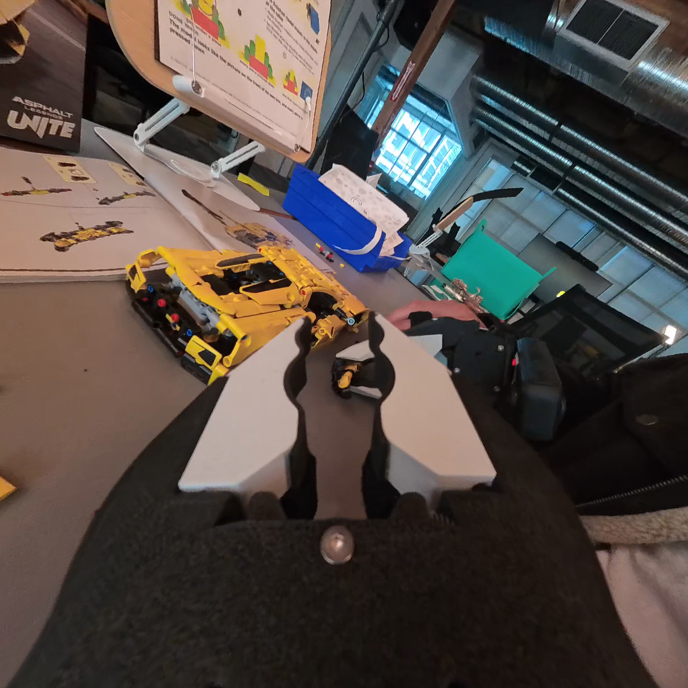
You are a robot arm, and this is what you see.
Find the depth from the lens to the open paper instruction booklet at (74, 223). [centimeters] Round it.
The camera is 25 cm from the open paper instruction booklet at (74, 223).

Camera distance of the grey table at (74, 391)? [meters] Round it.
About 0.16 m.

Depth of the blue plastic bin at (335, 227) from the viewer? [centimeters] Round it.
65 cm, roughly.

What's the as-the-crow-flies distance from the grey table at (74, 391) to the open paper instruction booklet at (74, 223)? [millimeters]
Straight line: 179 mm.

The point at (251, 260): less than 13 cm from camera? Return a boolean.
false

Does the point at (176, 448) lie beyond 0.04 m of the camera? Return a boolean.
true

